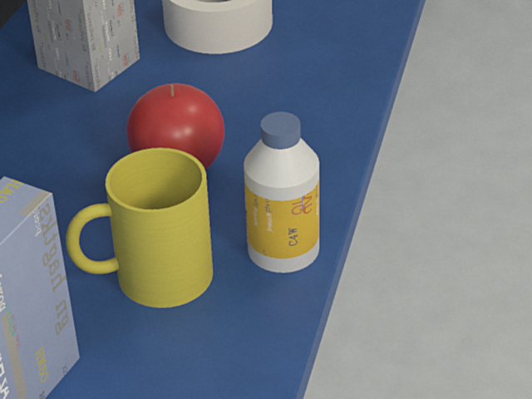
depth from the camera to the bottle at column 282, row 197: 1.05 meters
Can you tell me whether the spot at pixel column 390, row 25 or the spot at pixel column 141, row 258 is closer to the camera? the spot at pixel column 141, row 258
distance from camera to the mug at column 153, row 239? 1.03 meters
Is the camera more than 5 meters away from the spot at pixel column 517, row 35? no
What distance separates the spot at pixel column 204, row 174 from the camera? 1.04 meters
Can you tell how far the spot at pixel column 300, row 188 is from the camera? 1.05 meters
